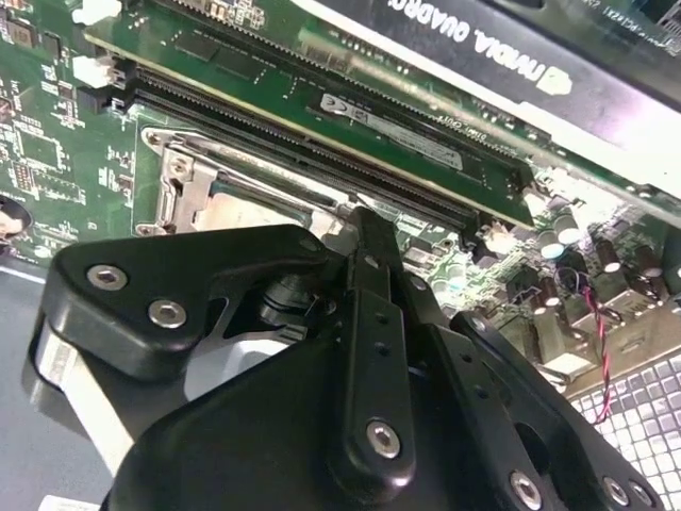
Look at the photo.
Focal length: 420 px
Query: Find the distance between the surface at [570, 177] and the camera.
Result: ~15.3 cm
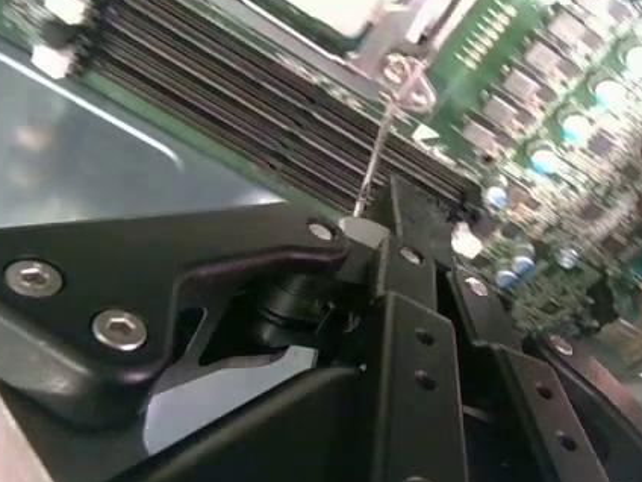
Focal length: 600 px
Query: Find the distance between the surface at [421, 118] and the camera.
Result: ~20.2 cm
